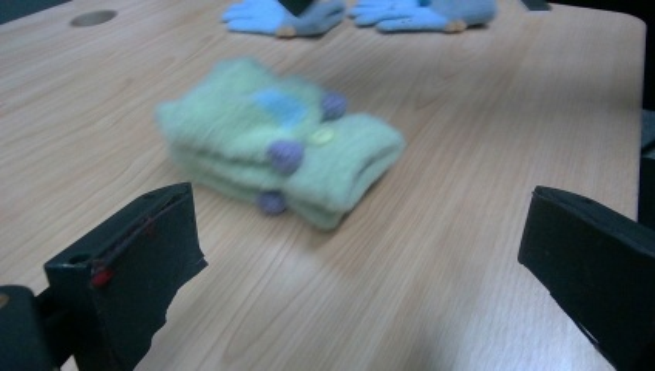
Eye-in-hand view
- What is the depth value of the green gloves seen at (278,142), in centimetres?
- 16 cm
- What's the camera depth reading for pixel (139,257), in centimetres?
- 7 cm
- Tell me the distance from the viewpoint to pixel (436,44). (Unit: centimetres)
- 30 cm
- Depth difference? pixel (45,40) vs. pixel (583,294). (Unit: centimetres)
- 27 cm
